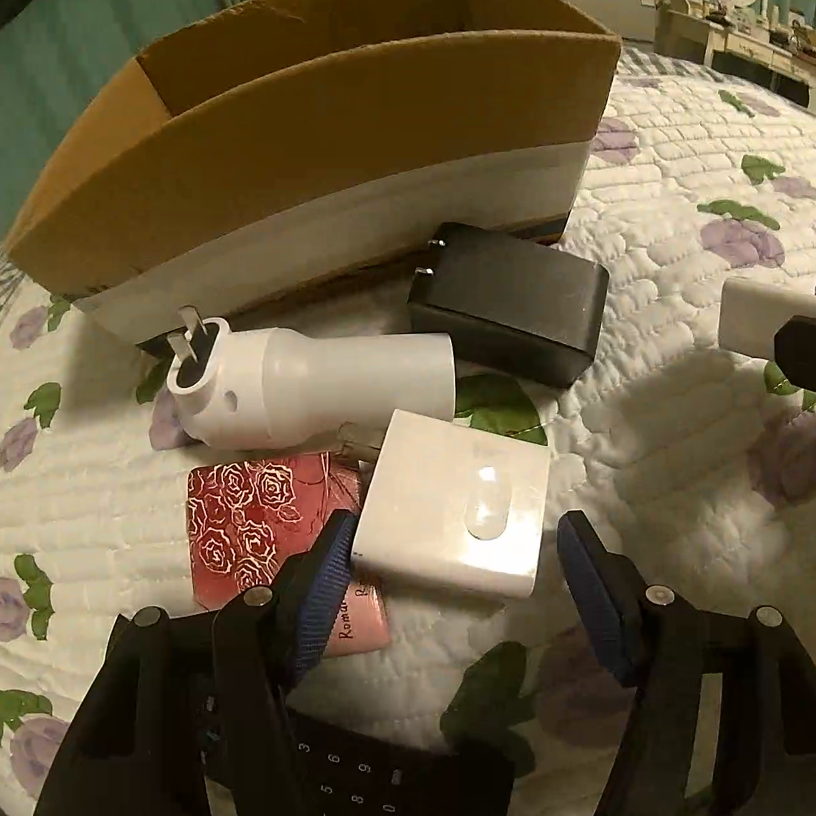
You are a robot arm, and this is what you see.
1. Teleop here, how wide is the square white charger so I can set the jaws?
4.8 centimetres
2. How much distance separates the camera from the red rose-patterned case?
11.6 centimetres
